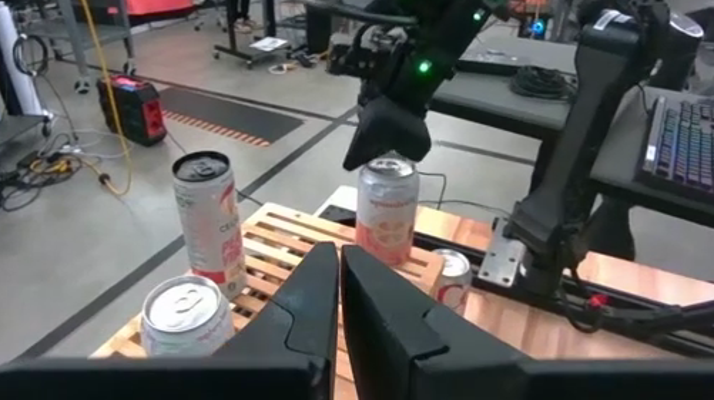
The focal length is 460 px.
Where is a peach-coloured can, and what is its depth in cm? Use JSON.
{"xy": [385, 211], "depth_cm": 48.0}
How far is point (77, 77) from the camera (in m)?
4.279
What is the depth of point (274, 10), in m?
4.818
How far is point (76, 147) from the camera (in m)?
3.119
